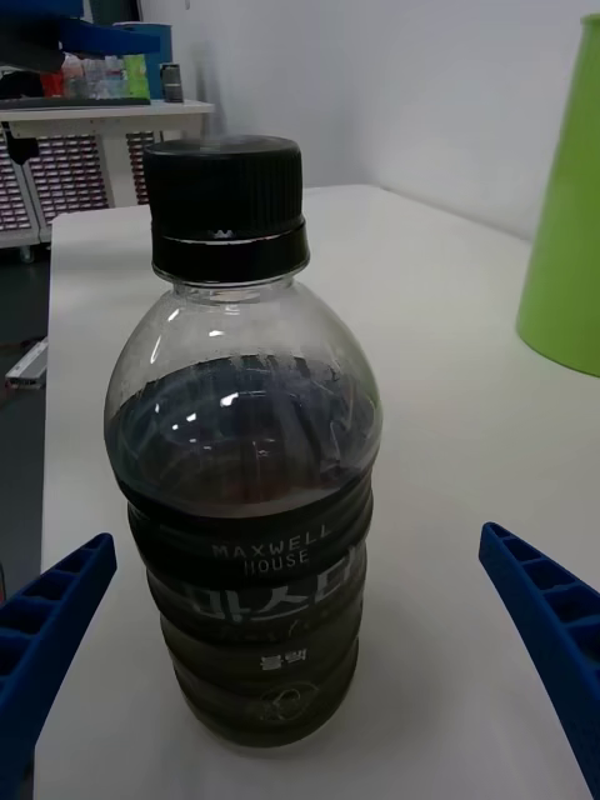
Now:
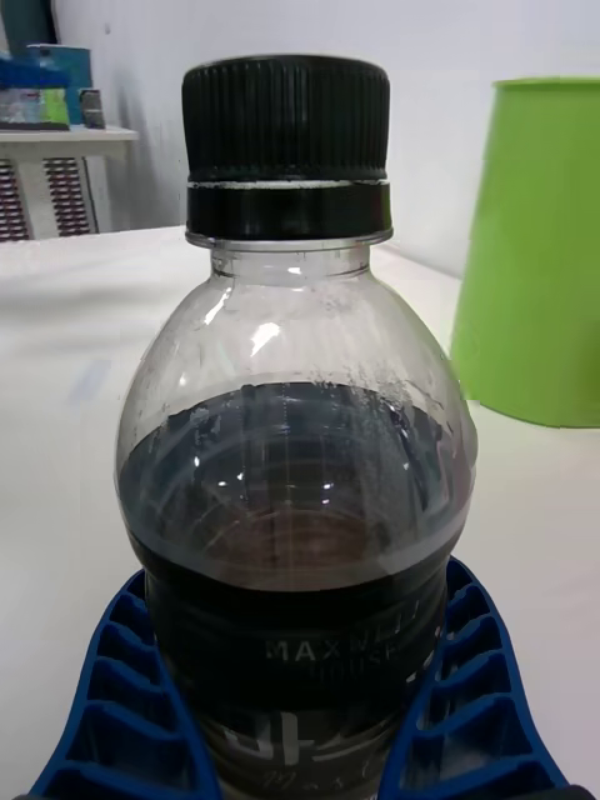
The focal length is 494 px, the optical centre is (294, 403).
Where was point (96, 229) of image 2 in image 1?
hidden
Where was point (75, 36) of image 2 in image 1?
[157, 14]
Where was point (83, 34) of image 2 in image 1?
[164, 11]
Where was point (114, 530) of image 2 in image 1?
hidden
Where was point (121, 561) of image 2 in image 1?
hidden
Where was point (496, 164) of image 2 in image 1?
[572, 108]
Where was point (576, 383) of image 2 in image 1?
out of view
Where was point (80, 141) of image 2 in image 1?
[159, 115]
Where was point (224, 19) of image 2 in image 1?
out of view
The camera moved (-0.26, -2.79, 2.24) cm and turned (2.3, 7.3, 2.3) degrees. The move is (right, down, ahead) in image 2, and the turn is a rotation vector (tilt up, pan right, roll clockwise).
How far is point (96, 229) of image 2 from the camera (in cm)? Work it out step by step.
Same point in image 1: hidden, so can't triangulate
Depth ≈ 292.2 cm
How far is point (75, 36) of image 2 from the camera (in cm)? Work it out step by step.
Same point in image 1: (157, 14)
Lens distortion: too large to triangulate
Depth ≈ 241.2 cm
